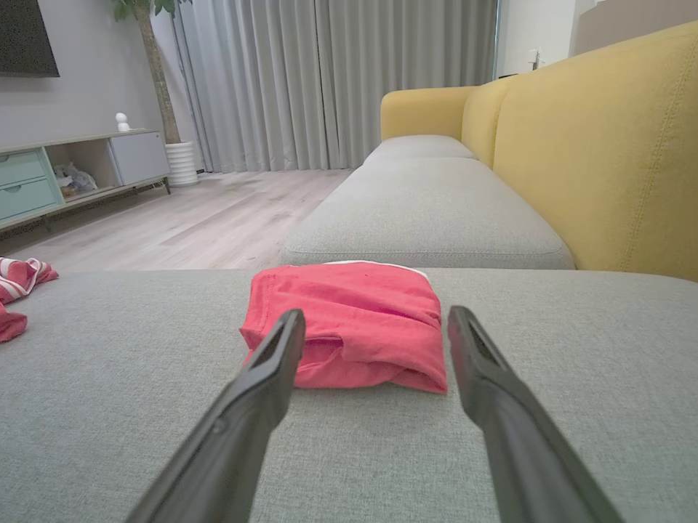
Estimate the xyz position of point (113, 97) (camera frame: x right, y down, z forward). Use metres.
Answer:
(-1.777, -1.238, 2.869)

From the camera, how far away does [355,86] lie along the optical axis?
3.441 m

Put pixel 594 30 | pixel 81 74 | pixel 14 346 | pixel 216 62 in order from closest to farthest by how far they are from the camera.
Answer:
pixel 14 346 < pixel 594 30 < pixel 81 74 < pixel 216 62

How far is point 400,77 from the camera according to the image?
3351 mm

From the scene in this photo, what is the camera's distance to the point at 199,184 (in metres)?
3.306

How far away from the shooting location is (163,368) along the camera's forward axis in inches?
11.54

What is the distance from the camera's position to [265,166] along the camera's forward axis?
3.854m

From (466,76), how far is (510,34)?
2.376 ft

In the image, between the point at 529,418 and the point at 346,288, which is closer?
the point at 529,418

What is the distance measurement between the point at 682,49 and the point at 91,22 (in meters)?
3.478

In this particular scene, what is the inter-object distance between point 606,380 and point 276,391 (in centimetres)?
27.0

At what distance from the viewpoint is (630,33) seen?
1052 mm

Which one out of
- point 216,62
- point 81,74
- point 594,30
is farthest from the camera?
point 216,62

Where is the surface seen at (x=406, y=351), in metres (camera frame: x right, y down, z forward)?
(0.038, 0.060, 0.232)

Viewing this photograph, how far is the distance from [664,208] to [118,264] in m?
1.870

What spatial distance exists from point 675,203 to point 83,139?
9.214 ft

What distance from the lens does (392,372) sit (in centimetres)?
23.2

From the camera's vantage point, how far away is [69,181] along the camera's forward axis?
2317mm

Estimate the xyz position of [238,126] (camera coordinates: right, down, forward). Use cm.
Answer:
(-109.2, -133.9, 375.1)

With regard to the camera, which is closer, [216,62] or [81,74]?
[81,74]

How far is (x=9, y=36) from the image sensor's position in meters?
2.074

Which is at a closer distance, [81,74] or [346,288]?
[346,288]

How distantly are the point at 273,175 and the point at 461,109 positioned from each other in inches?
72.02
